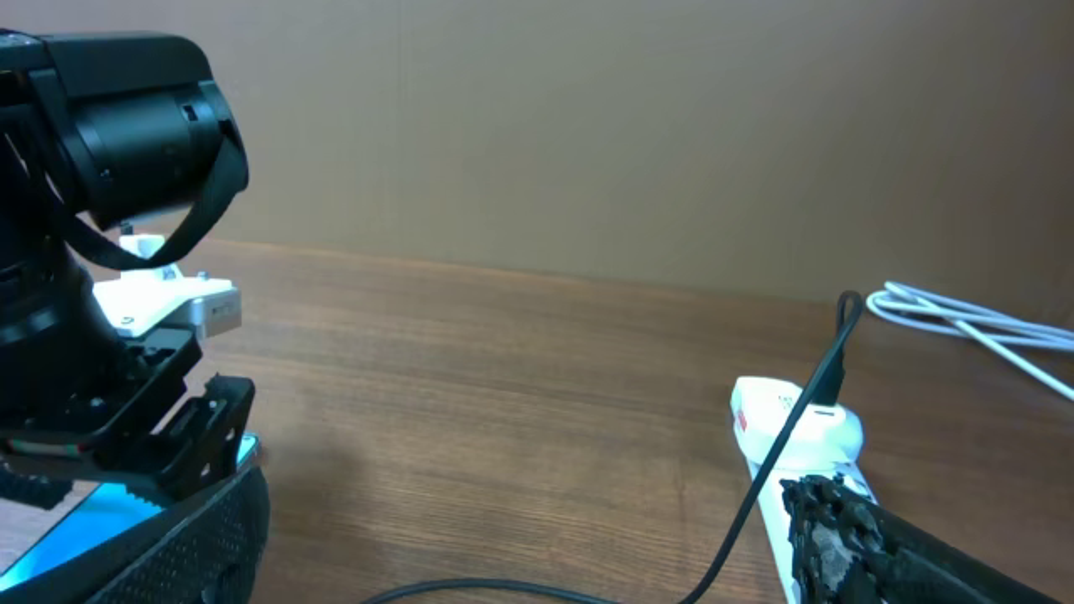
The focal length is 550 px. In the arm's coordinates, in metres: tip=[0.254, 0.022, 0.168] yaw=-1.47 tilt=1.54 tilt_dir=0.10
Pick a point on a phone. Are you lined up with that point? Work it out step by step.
Phone: pixel (109, 510)
Where the gripper would land if it went straight down: below the image
Gap right in the image ≈ -0.218 m
Gap up in the image ≈ 0.141 m
Image right, in the arm's axes = (cos(yaw), sin(yaw)) = (cos(-1.47), sin(-1.47)) = (0.101, -0.995)
Image up, in the arm's axes = (-sin(yaw), cos(yaw)) = (0.995, 0.101)
Move = gap right * image right + gap up * image up = -0.218 * (0.101, -0.995) + 0.141 * (0.995, 0.101) = (0.118, 0.231) m
Goal = tip + move = (0.254, 0.022) + (0.118, 0.231) = (0.372, 0.253) m
Distance to move = sqrt(0.118^2 + 0.231^2) = 0.259 m
Lined up (within 0.02 m)? 0.259 >= 0.02, so no
